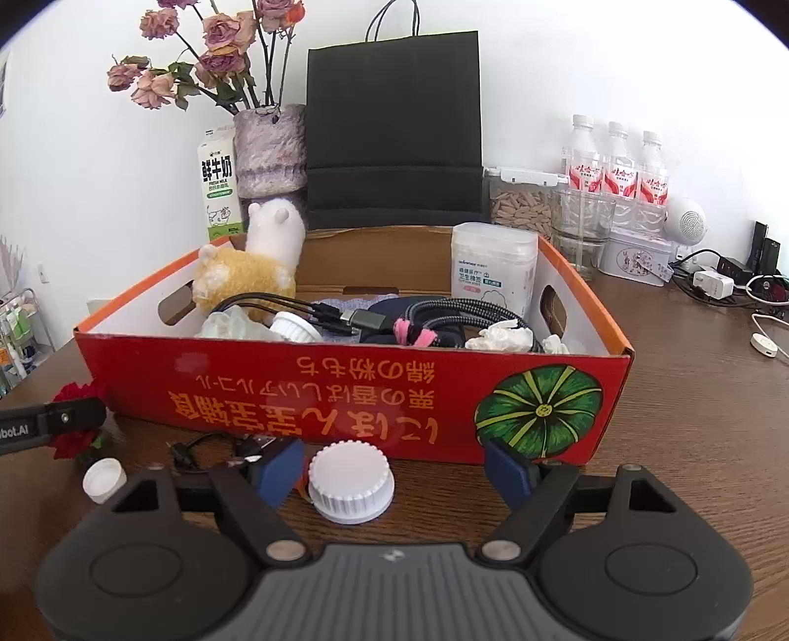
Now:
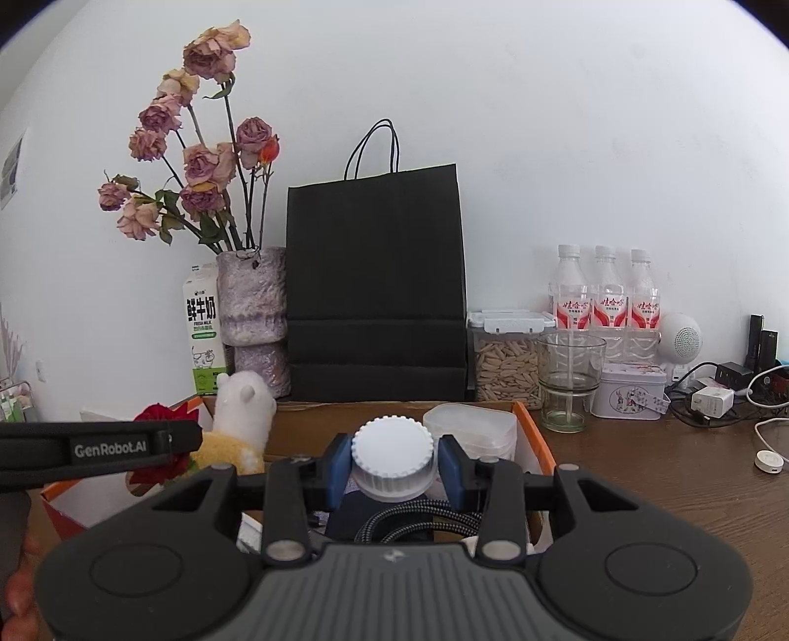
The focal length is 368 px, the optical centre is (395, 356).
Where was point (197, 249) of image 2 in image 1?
[211, 114]
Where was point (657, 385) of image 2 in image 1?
[662, 253]
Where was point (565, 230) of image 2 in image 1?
[581, 103]
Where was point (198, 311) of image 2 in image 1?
[214, 171]
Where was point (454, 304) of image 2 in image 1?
[473, 153]
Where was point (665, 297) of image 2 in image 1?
[674, 181]
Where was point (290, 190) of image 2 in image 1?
[310, 52]
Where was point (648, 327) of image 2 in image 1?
[655, 202]
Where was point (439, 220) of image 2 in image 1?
[460, 78]
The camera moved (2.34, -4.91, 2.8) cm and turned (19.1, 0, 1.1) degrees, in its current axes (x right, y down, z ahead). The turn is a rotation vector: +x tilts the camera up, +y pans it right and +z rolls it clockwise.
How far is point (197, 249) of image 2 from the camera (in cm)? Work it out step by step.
In image 1: (211, 114)
Lens distortion: too large to triangulate
Depth by eye ≈ 64.9 cm
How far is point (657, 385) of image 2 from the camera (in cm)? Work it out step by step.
In image 1: (662, 253)
Lens distortion: too large to triangulate
Depth by eye ≈ 38.5 cm
